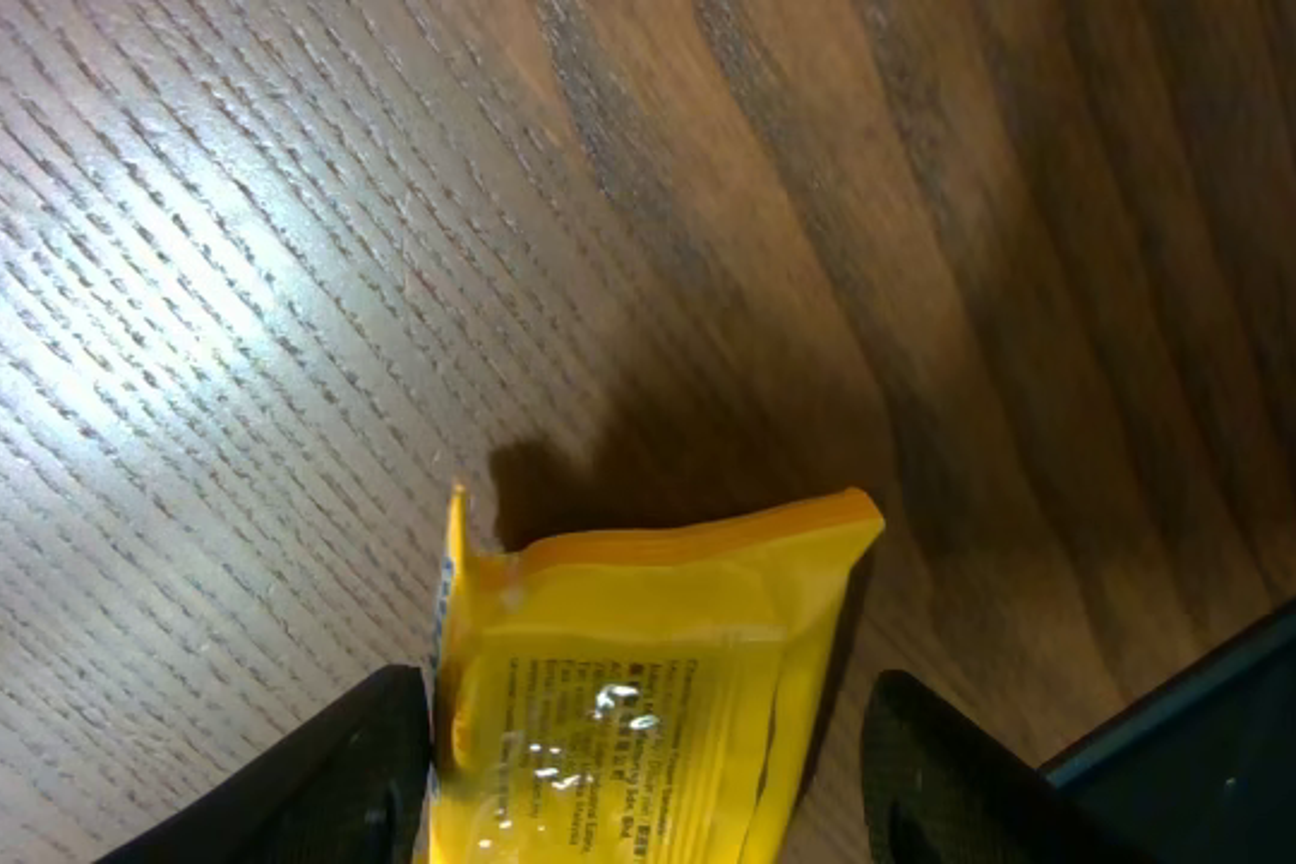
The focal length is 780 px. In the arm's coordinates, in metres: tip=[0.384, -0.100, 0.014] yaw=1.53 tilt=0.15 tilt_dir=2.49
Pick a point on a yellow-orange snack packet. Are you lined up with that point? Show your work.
Yellow-orange snack packet: at (637, 639)
Where the gripper would land: (629, 701)
Gap right in the image ≈ 0.001 m
Gap up in the image ≈ 0.009 m
Image right, in the arm's axes = (cos(yaw), sin(yaw)) = (cos(1.53), sin(1.53)) = (0.041, 0.999)
Image up, in the arm's axes = (-sin(yaw), cos(yaw)) = (-0.999, 0.041)
Move = gap right × image right + gap up × image up = 0.001 × (0.041, 0.999) + 0.009 × (-0.999, 0.041) = (-0.009, 0.001) m
New position = tip + move = (0.384, -0.100) + (-0.009, 0.001) = (0.375, -0.099) m
Length of the move = √((-0.009)² + 0.001²) = 0.009 m
Lined up (within 0.02 m)? 0.009 < 0.02, so yes
